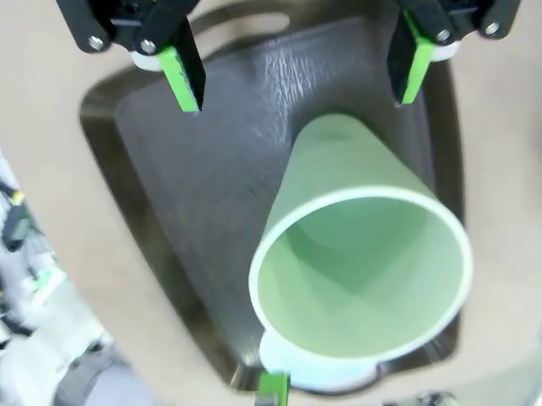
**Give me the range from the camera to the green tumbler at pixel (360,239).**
Close to 21.2cm.

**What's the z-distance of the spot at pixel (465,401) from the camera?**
Approximately 191.8cm.

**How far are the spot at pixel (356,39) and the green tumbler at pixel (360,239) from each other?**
Best guess: 14.2cm.

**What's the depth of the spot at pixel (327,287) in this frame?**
Looks like 18.2cm.

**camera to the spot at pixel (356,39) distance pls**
Looks like 22.3cm.

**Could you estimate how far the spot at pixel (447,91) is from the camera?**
That's 21.5cm.

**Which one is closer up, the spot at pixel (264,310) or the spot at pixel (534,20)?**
That would be the spot at pixel (264,310).

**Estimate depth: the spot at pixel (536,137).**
Maybe 23.9cm.

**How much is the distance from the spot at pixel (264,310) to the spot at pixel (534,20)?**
Around 30.0cm, point to point.

